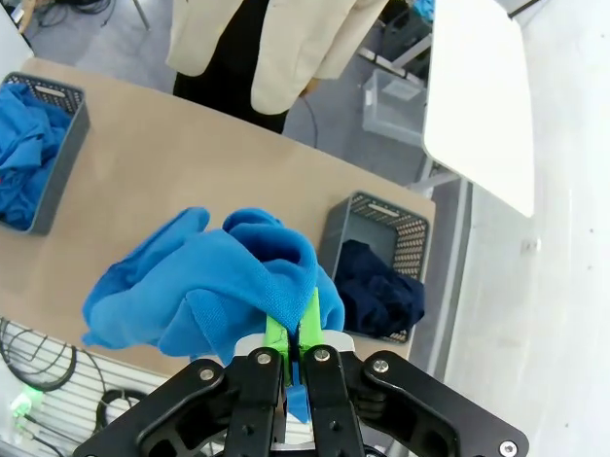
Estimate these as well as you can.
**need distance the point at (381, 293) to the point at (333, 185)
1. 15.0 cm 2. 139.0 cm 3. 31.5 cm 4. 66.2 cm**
3

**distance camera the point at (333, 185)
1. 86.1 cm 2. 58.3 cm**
1

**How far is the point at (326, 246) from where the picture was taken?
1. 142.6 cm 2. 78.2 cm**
2

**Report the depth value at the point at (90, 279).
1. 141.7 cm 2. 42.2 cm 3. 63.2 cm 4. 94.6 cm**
3

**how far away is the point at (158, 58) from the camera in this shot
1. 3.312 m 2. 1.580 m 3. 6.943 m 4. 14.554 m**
2

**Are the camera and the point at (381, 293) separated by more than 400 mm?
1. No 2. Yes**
2

